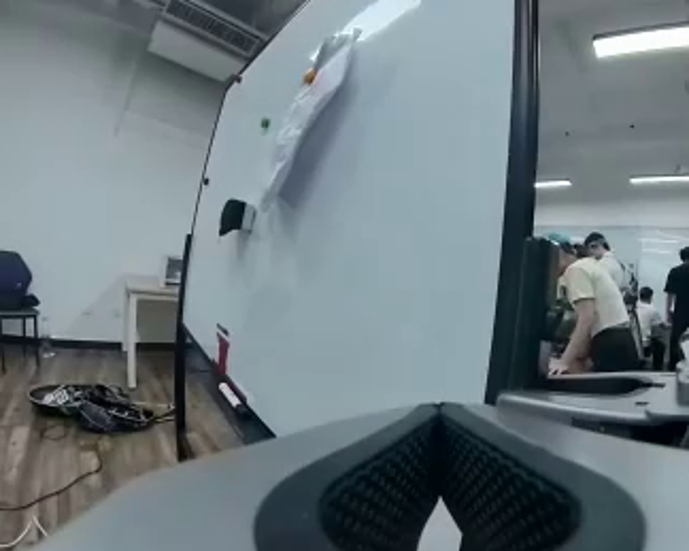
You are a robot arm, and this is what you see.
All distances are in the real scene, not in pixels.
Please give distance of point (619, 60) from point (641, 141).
203 centimetres
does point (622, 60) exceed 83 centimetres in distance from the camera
yep
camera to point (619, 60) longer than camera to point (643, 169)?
nope
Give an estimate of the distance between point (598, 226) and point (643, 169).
124 centimetres
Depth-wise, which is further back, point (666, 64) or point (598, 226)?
point (598, 226)
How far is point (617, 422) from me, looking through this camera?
10 centimetres
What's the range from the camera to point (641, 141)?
318 centimetres
